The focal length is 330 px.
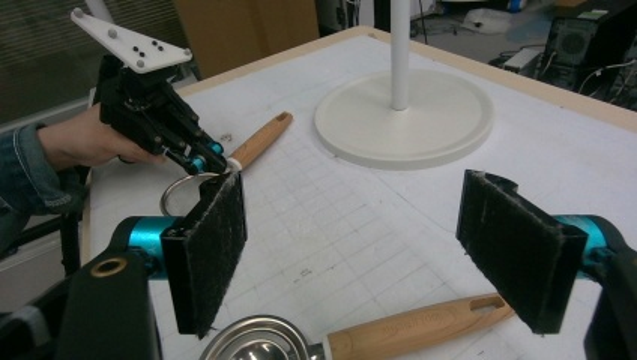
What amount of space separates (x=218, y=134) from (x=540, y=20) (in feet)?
8.45

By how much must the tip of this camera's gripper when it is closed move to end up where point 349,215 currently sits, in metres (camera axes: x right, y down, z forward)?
(0.018, 0.026, 0.181)

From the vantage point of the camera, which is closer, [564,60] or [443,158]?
[443,158]

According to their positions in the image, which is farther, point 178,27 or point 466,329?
point 178,27

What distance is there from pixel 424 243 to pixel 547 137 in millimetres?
190

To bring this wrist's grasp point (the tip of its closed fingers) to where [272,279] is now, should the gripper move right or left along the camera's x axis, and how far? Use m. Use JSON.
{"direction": "left", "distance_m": 0.045}

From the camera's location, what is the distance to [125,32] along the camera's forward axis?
0.29 m

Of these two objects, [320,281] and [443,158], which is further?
[443,158]

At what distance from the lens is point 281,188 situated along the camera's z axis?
33.4cm

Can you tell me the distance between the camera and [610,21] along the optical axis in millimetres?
1216

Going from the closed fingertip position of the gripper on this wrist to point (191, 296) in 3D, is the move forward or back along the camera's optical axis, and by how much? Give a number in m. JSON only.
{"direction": "back", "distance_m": 0.042}

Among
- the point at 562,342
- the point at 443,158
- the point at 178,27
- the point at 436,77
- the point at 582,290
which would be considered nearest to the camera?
the point at 562,342

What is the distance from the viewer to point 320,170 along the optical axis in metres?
0.35

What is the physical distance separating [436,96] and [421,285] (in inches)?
9.98

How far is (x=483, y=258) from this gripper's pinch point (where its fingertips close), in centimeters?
4.6

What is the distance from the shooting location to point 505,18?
2.25 m

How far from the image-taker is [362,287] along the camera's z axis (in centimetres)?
23.8

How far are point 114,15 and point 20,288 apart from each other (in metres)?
1.68

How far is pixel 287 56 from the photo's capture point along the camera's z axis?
66.1cm

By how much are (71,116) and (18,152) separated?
2.21 metres

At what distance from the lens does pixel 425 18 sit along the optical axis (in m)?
2.47

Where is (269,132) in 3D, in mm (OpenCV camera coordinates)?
(-58, -55, 386)

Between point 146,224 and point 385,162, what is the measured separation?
10.72 inches

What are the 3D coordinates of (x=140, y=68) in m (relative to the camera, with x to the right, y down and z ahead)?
(-0.152, -0.095, 0.277)

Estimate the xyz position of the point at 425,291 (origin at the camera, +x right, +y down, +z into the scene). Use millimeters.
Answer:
(75, 79, 228)

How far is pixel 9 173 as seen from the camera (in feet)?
1.06

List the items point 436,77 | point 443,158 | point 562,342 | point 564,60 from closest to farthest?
point 562,342, point 443,158, point 436,77, point 564,60
